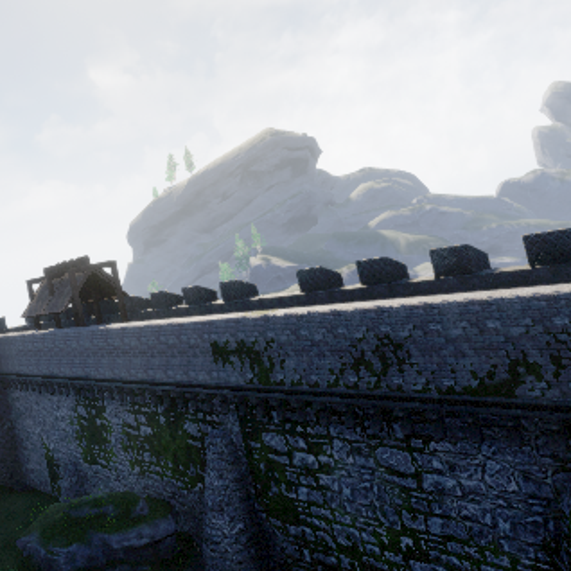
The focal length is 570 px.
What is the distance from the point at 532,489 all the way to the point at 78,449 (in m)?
25.5

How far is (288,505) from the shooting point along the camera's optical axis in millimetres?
22377

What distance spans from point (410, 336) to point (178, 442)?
13737 millimetres

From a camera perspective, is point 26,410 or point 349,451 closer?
point 349,451

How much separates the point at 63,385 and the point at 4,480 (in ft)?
43.4

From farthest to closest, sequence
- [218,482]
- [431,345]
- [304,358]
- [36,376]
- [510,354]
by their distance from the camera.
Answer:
[36,376], [218,482], [304,358], [431,345], [510,354]

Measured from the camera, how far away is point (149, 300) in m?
34.0

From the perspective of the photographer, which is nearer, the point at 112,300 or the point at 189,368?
the point at 189,368

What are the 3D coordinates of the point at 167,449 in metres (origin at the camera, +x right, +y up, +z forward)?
(-5.63, -7.55, 27.01)

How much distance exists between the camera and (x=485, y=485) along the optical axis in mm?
17086

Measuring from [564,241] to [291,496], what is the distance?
12518 millimetres

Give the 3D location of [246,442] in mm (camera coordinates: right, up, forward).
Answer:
(-1705, -6027, 23174)

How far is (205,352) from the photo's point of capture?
2294 cm

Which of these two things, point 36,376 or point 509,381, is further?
point 36,376

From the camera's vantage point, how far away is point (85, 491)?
33696mm

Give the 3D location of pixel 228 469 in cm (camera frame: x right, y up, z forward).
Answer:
(-243, -716, 2344)

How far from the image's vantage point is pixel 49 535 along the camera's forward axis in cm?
2479

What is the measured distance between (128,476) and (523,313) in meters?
22.4

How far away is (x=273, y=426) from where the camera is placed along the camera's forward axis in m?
22.0

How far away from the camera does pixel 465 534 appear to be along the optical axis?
1783 cm

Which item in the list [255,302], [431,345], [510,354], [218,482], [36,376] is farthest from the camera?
[36,376]

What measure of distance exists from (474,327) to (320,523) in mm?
9907

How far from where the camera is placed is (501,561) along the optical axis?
1731 centimetres
